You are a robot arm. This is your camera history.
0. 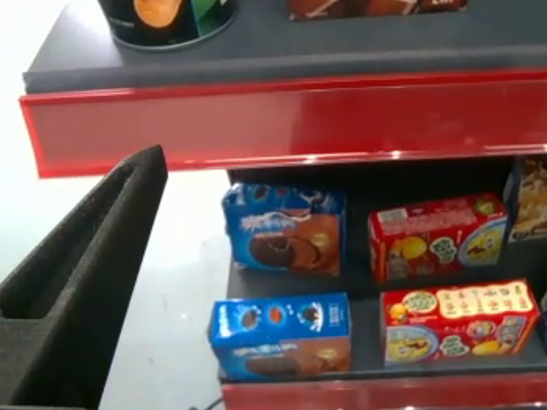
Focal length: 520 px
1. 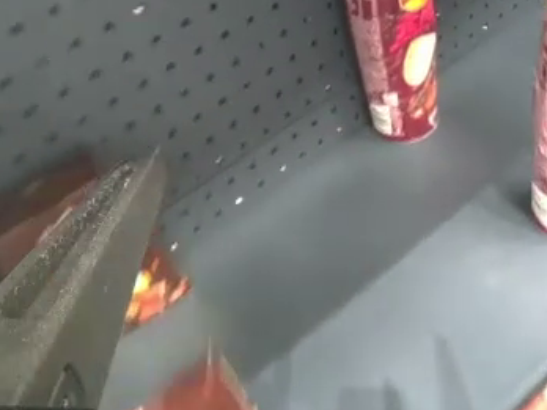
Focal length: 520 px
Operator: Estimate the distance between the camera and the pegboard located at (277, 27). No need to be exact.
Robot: 424 millimeters
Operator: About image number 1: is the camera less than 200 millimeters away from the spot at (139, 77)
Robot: No
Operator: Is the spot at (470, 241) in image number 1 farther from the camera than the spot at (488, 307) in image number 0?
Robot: No
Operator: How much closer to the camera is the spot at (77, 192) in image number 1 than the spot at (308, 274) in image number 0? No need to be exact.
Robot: 294 millimeters
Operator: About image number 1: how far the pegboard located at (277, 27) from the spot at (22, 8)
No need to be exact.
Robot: 186 millimeters
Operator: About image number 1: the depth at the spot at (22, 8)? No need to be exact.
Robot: 327 millimeters
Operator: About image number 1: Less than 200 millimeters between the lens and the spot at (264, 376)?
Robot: No
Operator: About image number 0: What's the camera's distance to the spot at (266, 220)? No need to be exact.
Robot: 595 millimeters
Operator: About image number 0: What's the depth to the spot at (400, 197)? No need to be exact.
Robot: 638 millimeters
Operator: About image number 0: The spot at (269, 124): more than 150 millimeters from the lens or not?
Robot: Yes
